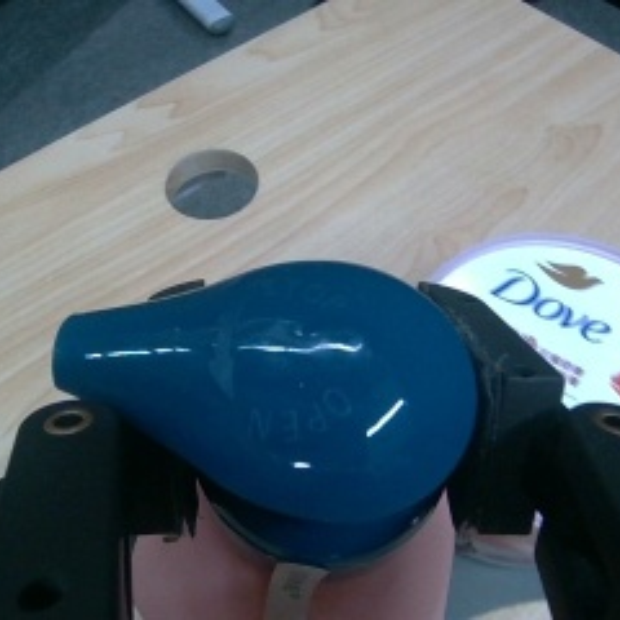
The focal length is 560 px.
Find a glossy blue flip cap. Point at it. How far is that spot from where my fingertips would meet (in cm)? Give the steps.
Where the fingertips would meet: at (306, 347), depth ~ 11.4 cm
Glossy blue flip cap: at (290, 373), depth ~ 7.4 cm
Forward = object depth - fingertip depth = 7.4 - 11.4 = -4.0 cm
Right of the fingertips ~ -0.5 cm
Down from the fingertips ~ 0.1 cm
Distance = sqrt(forward**2 + right**2 + down**2) = sqrt((-4.0)**2 + (-0.5)**2 + 0.1**2) = 4.0 cm
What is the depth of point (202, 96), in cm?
33.5
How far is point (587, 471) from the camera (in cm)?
6.4
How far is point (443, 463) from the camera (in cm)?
7.3
